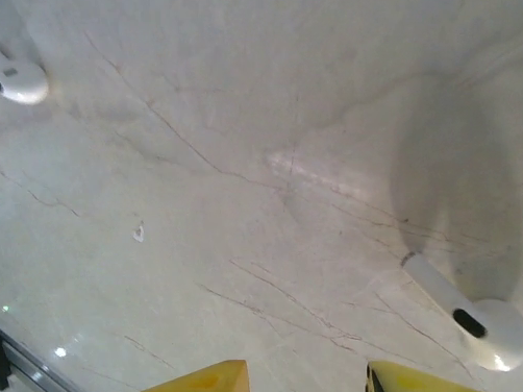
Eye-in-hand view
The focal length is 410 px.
(1) Operator question: is the white earbud seen at (483, 329) to the gripper's left in this view? (Y/N)
Solution: N
(2) Find the gripper-frame vertical offset from the pointing axis to the white earbud seen at (483, 329). Answer in mm. Leave out the unit. Positive means down.
Solution: -12
